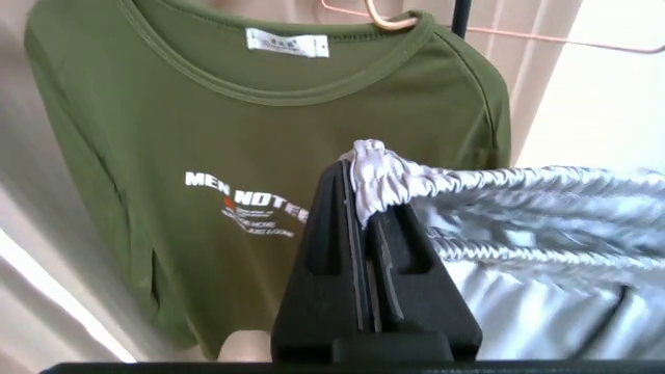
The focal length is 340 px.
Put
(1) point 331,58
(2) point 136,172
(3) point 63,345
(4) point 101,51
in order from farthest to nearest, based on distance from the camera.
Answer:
1. (3) point 63,345
2. (2) point 136,172
3. (4) point 101,51
4. (1) point 331,58

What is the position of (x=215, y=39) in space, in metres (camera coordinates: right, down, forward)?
(-0.088, -0.119, 0.272)

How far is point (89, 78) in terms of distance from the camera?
335 millimetres

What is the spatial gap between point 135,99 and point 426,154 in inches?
11.16

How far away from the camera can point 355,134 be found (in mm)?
282

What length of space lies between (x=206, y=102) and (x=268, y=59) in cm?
8.2

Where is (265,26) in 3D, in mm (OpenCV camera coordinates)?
(-46, -123, 258)

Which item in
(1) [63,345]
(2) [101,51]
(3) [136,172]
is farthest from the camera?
(1) [63,345]

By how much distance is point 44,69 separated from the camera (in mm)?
344

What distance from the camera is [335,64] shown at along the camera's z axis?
25.3 cm

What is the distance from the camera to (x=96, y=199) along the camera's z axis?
0.432m

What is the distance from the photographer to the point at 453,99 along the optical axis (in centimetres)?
24.4

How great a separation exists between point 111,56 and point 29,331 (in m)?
0.437

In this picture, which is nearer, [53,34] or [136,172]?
[53,34]

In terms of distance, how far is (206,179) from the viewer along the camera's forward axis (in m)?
0.377

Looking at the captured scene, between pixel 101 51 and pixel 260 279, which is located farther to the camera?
pixel 260 279

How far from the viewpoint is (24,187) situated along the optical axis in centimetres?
37.8

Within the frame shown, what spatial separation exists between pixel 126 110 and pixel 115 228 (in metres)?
0.186

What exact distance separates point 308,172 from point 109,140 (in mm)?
237

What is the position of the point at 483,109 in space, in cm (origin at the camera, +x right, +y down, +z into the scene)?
(11.6, -5.6, 24.4)

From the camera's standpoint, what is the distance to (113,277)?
1.672 feet

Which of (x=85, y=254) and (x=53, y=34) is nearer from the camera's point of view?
(x=53, y=34)
